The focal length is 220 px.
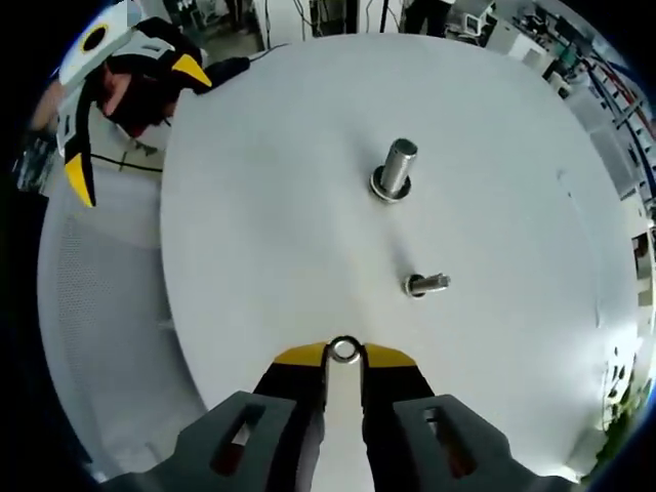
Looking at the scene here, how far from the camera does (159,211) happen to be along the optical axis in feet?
0.672

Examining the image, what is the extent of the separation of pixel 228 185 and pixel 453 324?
0.261 meters

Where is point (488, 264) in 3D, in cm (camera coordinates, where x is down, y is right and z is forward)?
(1.3, 15.3, 17.9)

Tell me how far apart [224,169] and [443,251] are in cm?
24.1

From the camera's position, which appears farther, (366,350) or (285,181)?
(285,181)

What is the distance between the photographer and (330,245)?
186 millimetres

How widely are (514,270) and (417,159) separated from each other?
161 mm

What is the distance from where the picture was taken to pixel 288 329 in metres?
0.171

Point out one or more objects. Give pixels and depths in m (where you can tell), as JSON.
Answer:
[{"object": "large bolt", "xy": [393, 170], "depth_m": 0.149}, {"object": "small bolt", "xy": [425, 284], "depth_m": 0.140}, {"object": "washer", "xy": [345, 353]}]

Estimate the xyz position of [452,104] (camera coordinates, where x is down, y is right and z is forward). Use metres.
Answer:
(-0.215, 0.171, 0.229)

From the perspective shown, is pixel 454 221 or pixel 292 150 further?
pixel 292 150

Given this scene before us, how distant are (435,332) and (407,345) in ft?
0.091

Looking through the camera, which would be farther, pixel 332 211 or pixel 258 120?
pixel 258 120

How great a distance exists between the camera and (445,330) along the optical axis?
0.167 metres

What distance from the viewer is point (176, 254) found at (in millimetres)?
188

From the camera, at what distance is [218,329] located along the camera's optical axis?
6.75 inches

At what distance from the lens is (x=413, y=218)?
7.48 inches

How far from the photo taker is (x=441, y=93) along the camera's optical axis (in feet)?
0.768
